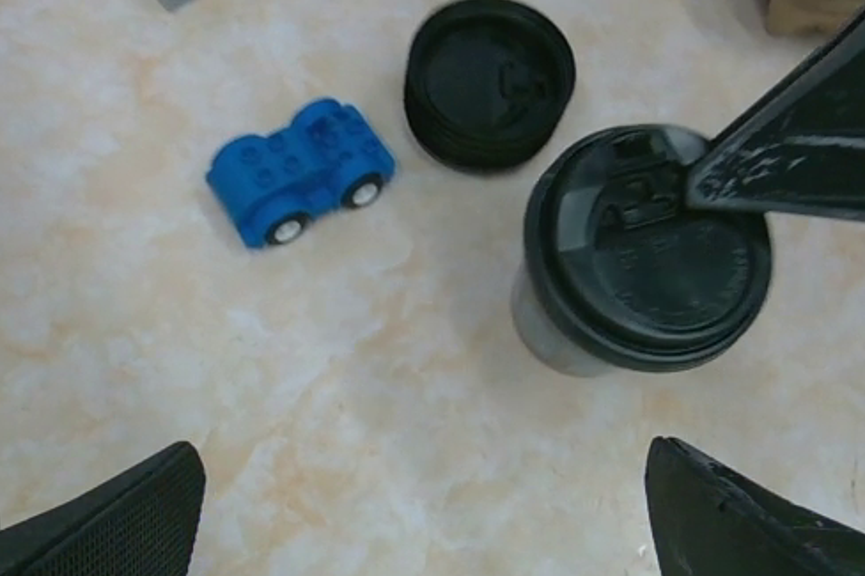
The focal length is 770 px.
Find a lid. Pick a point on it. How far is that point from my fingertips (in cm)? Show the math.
Where the fingertips would meet: pixel (423, 458), depth ~ 14.9 cm
Lid: pixel (647, 270), depth ~ 25.9 cm
Forward = object depth - fingertip depth = 25.9 - 14.9 = 11.0 cm
Right of the fingertips ~ 7.6 cm
Down from the fingertips ~ -4.9 cm
Straight-line distance = sqrt(forward**2 + right**2 + down**2) = sqrt(11.0**2 + 7.6**2 + (-4.9)**2) = 14.2 cm
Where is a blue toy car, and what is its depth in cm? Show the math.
Location: (309, 171)
Edge pixels: (225, 209), (377, 135)
Span in the image = sqrt((377 - 225)**2 + (209 - 135)**2) = 169 px
Physical span ~ 9.4 cm
Distance from the camera = focal length * physical span / span in the image = 770 * 9.4 / 169 = 42.8 cm
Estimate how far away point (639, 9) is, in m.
0.505
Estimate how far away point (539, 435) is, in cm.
39.9
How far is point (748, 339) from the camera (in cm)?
42.5
